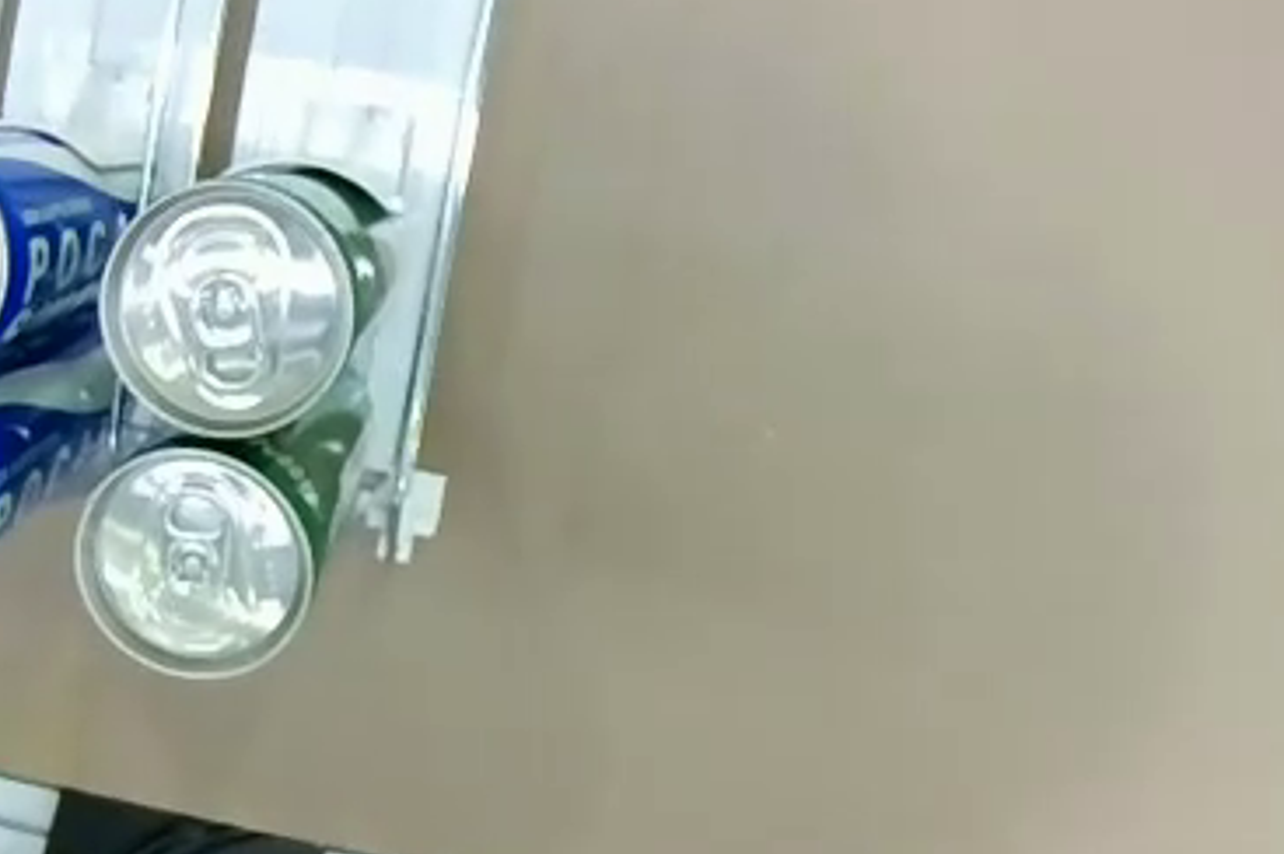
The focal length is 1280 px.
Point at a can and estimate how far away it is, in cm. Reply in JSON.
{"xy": [243, 295], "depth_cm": 24.4}
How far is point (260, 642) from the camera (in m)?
0.268
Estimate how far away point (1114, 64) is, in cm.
35.3
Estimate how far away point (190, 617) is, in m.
0.265
